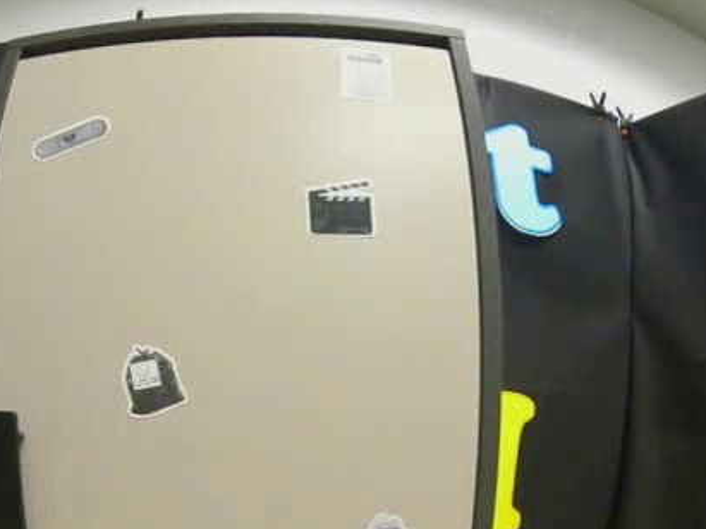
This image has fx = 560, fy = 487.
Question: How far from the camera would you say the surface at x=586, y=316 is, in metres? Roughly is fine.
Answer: 0.92 m

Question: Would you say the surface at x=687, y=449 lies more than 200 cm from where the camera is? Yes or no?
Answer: No

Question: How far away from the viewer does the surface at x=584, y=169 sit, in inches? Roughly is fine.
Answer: 39 in

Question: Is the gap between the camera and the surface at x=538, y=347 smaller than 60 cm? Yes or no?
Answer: No

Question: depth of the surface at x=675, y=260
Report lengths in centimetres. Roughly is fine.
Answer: 92 cm

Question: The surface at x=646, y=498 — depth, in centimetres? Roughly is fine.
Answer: 81 cm

